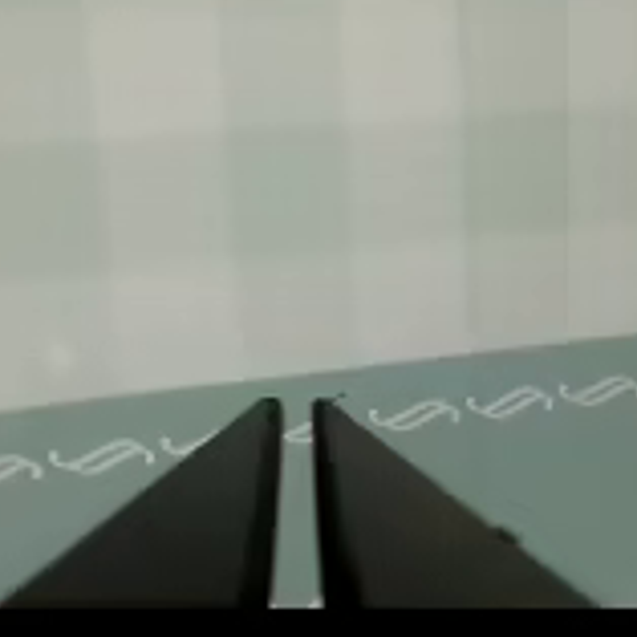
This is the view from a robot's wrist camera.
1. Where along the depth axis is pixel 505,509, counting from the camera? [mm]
Roughly 346 mm.
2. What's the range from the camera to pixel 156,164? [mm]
300 mm or so.
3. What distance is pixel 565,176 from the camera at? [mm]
I'd say 332 mm.
